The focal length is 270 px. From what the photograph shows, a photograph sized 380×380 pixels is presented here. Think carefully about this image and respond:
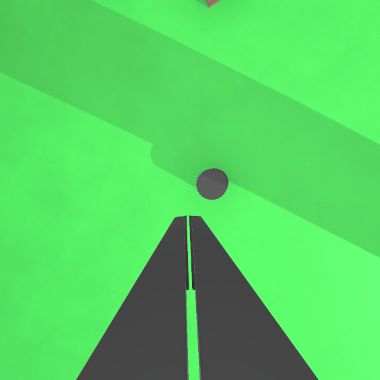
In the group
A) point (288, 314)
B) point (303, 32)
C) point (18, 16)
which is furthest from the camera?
point (18, 16)

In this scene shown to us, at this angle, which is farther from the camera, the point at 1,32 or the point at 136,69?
the point at 1,32

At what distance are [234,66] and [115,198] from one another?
0.17 meters

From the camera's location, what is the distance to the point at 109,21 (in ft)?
0.88

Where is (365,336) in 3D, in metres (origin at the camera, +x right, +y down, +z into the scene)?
(0.163, 0.137, 0.253)

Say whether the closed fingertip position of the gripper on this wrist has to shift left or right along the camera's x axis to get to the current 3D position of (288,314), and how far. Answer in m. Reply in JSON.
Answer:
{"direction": "right", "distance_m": 0.096}

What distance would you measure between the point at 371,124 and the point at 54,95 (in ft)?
1.01

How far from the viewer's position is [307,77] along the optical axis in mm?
240

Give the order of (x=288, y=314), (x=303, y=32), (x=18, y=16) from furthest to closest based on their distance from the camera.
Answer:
(x=18, y=16) > (x=288, y=314) > (x=303, y=32)

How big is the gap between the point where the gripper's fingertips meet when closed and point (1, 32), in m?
0.32

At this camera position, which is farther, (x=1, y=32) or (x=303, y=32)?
(x=1, y=32)

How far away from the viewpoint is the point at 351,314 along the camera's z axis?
0.25m

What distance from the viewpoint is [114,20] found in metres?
0.27

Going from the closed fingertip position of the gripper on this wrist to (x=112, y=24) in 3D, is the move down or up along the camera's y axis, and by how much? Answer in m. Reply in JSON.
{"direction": "up", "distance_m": 0.176}

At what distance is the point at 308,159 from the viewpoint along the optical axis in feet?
0.81

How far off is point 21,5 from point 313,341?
1.475ft

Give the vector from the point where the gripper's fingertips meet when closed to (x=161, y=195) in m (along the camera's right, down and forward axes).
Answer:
(-0.028, -0.007, 0.159)

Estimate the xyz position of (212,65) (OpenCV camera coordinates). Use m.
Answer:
(0.021, -0.117, 0.254)

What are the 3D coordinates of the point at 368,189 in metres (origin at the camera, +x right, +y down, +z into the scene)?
(0.158, 0.000, 0.240)

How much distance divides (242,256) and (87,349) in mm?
209

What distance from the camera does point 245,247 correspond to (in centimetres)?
26.5

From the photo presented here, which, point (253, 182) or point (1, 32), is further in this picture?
point (1, 32)

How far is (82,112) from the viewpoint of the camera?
282 millimetres

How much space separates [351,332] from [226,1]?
327 mm

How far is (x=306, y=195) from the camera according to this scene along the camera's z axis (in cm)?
25.0

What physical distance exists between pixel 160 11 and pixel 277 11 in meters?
0.11

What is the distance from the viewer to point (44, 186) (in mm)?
299
